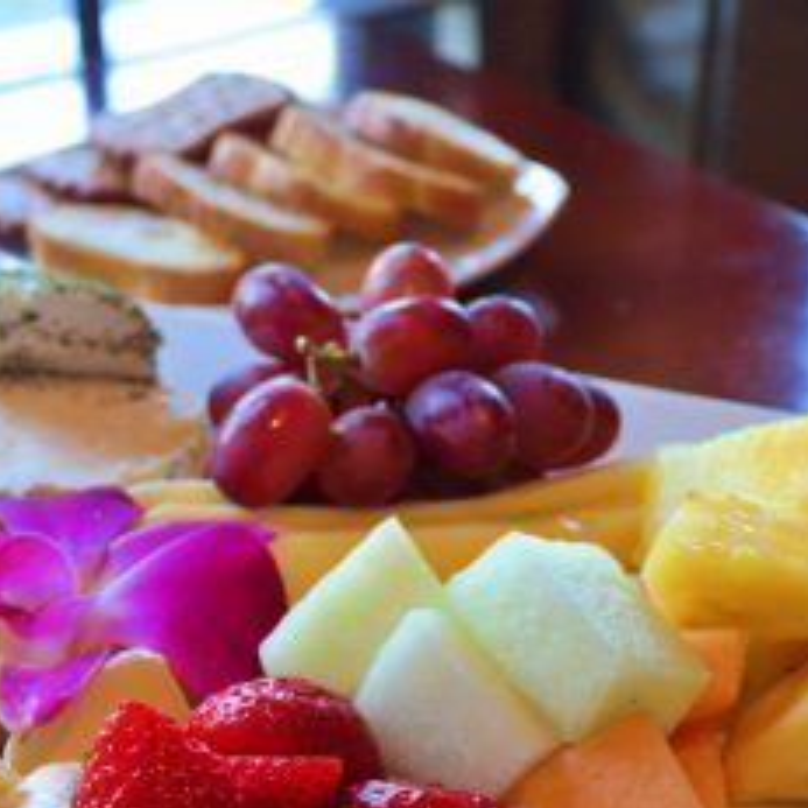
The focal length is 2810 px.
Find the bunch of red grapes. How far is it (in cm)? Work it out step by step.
Position in the image: (393, 390)
Endpoints: (215, 386), (613, 400)
Size in pixels = sqrt((613 - 215)^2 + (400 - 386)^2) = 398 px
Physical size: about 7.6 cm
Distance = focal length * physical size / size in pixels = 2810 * 7.6 / 398 = 53.7 cm
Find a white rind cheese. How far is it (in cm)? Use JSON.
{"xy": [15, 435], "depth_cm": 58.3}
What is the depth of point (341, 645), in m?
0.46
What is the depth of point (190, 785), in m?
0.41
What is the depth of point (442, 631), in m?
0.45
